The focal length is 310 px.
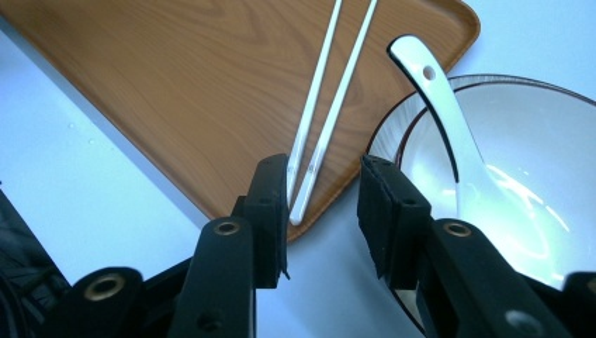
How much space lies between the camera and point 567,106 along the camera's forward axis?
0.452 feet

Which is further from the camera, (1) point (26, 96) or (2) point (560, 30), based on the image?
(2) point (560, 30)

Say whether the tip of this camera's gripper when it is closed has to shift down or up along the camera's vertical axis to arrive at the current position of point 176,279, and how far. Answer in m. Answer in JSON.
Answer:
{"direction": "down", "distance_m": 0.018}

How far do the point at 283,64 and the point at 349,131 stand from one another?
0.08 metres

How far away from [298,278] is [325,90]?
5.15 inches

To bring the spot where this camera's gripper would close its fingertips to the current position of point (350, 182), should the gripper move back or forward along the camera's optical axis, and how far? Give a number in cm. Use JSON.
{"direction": "forward", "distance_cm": 7.4}

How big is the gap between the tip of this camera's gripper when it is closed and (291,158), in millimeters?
88

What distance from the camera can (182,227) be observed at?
18.2cm

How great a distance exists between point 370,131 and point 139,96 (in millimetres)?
167

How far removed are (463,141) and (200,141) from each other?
0.16m

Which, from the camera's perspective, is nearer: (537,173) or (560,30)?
(537,173)

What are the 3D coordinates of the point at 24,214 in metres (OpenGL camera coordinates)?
(-0.167, -0.028, -0.186)

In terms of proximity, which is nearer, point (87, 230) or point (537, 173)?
point (537, 173)

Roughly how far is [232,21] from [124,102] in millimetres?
109

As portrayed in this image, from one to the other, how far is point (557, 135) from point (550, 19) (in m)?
0.19

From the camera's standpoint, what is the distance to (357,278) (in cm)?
16.9

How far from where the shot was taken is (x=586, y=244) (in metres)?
0.14

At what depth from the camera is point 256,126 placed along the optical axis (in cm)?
21.1

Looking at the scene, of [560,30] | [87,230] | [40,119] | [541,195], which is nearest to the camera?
[541,195]

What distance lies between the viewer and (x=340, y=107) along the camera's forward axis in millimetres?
217

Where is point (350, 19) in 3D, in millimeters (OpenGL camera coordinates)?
(45, 127, -258)

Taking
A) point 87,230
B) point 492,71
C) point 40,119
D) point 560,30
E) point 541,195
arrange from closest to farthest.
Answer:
point 541,195
point 87,230
point 40,119
point 492,71
point 560,30

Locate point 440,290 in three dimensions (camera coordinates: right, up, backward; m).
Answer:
(0.031, -0.026, -0.065)

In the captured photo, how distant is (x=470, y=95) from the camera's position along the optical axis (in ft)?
0.45

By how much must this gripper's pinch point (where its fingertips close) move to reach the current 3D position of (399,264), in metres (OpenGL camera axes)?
(0.017, -0.017, 0.036)

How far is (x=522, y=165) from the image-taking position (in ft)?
0.52

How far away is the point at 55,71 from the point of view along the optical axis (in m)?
0.23
